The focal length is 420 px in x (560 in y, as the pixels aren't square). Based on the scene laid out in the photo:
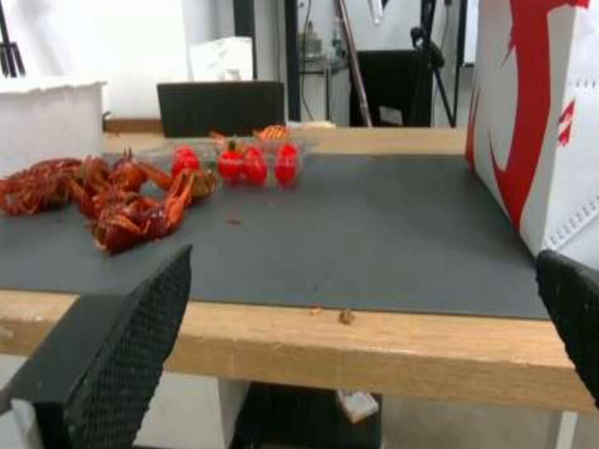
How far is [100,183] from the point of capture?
47.5cm

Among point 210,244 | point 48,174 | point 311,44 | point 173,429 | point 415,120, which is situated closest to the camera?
point 210,244

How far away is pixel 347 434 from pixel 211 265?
1.002 meters

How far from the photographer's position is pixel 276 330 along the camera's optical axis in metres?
0.259

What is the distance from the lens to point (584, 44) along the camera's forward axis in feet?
0.824

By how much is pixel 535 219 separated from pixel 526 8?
0.407 feet

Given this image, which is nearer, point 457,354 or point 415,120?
point 457,354

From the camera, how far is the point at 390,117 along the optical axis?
9.090ft

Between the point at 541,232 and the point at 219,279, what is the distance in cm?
23.6

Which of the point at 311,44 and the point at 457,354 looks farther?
the point at 311,44

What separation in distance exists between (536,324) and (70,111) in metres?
0.599

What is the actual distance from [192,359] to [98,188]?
0.874ft

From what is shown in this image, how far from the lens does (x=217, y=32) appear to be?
42.40 inches

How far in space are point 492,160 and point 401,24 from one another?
2.627 m

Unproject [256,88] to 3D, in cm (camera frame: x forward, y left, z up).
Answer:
(80.7, 7.9, 19.4)

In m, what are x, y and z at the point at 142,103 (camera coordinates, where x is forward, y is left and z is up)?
(0.971, 0.350, 0.203)

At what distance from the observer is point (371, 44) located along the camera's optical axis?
2878 millimetres

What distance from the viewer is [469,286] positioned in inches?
11.04

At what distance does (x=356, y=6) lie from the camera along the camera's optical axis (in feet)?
9.337

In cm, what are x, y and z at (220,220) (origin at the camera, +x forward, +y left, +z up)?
(42.9, 7.9, 0.3)

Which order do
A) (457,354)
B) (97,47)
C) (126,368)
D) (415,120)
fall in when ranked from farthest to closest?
(415,120) → (97,47) → (457,354) → (126,368)

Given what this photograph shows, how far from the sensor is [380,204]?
440 millimetres
